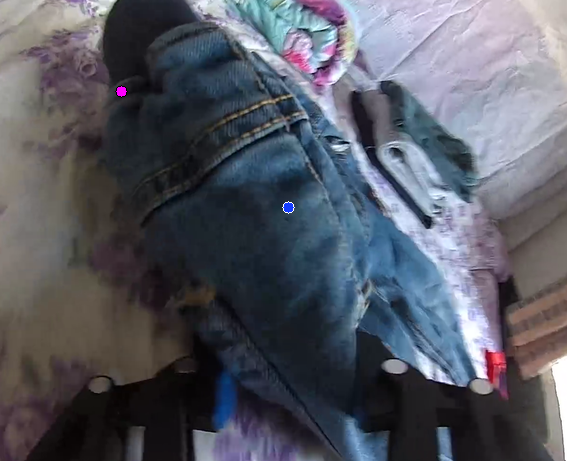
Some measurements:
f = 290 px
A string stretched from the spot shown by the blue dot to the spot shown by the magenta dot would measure 6 centimeters.
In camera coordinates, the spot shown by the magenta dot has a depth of 7 centimeters.
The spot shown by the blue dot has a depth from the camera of 8 centimeters.
